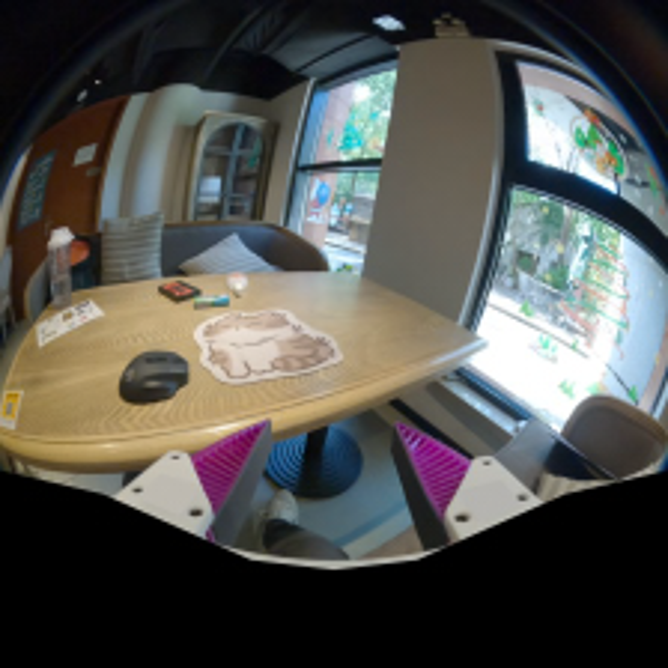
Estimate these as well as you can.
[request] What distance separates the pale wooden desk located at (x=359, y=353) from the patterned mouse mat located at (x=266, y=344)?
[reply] 17.1 centimeters
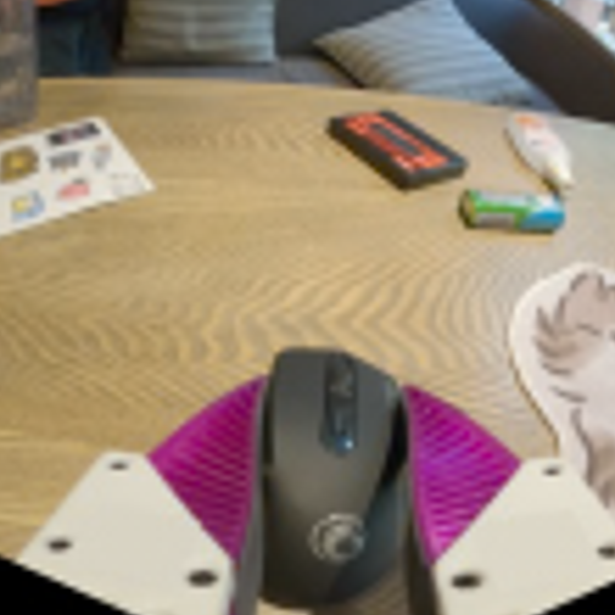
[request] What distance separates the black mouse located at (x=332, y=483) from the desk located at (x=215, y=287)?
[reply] 19.3 centimeters
